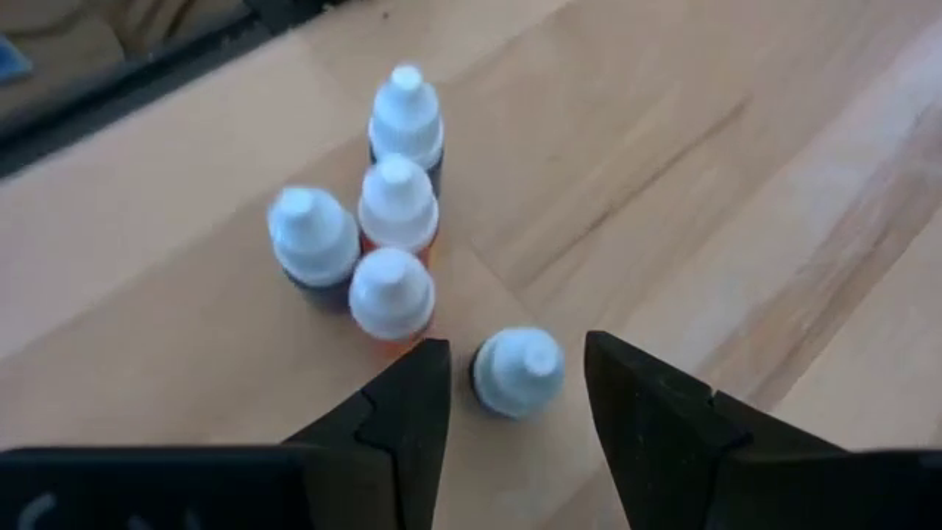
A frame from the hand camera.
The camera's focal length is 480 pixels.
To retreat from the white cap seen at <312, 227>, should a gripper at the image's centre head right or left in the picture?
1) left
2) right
2)
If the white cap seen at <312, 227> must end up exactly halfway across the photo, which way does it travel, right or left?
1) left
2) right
2)
